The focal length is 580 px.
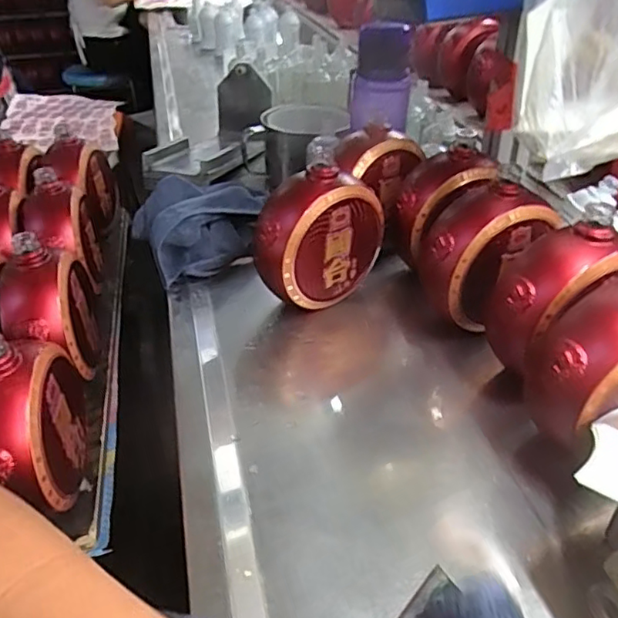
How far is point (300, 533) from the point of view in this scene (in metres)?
0.39

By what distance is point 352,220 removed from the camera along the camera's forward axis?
56.0 centimetres

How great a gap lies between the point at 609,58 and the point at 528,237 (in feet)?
0.52

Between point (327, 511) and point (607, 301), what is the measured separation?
0.24m

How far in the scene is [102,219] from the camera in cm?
81.8

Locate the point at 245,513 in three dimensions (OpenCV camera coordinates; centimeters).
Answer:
(-4.3, 13.9, 39.4)

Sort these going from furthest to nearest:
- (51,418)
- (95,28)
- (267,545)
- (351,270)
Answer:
(95,28) → (351,270) → (51,418) → (267,545)

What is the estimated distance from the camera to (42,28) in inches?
97.90

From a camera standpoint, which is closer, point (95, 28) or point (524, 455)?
point (524, 455)

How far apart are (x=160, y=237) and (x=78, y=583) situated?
0.42m

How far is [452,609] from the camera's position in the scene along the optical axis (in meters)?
0.19

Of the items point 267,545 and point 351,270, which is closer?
point 267,545

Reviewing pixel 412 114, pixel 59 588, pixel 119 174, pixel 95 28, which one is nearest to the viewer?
pixel 59 588

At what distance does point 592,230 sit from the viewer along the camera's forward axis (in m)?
0.45

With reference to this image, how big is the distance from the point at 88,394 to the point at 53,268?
5.52 inches

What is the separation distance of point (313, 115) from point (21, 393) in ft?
2.10

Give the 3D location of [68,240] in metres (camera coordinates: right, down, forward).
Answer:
(-0.264, -0.076, 0.637)

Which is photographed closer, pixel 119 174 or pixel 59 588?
pixel 59 588

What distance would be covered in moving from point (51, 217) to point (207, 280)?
190 mm

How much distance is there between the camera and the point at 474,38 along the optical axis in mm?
1078

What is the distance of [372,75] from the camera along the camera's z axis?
71.7 cm

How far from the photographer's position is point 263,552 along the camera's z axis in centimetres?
37.9

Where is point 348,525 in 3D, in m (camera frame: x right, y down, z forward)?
(0.027, 0.145, 0.389)
